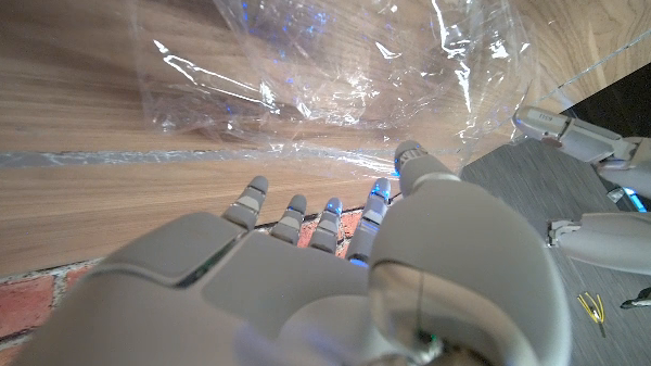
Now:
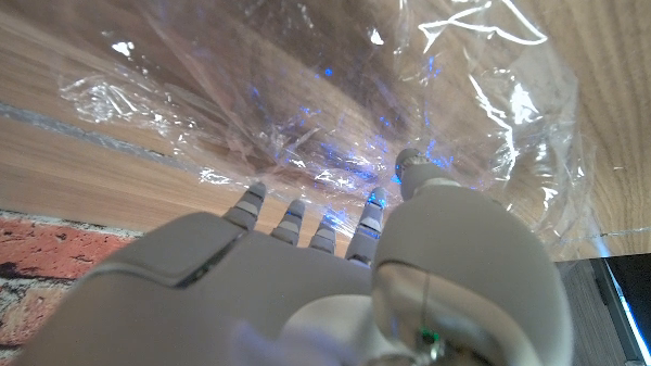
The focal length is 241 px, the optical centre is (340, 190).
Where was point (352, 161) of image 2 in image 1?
[353, 95]
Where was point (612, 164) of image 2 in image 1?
[546, 20]
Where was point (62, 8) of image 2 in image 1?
[137, 52]
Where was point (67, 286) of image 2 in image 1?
hidden
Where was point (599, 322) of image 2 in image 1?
[581, 170]
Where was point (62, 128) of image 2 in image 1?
[127, 157]
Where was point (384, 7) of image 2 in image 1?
out of view
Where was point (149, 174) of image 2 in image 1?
[192, 175]
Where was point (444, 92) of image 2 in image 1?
[410, 11]
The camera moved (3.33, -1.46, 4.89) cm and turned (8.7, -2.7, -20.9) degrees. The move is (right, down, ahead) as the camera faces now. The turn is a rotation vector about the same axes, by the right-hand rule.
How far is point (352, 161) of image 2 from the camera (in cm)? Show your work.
Match in image 1: (353, 95)
Lens distortion: small, but non-square pixels can throw off triangulation
Depth ≈ 16.7 cm
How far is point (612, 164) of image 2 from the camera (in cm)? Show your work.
Match in image 1: (546, 20)
Lens distortion: small, but non-square pixels can throw off triangulation
Depth ≈ 18.2 cm
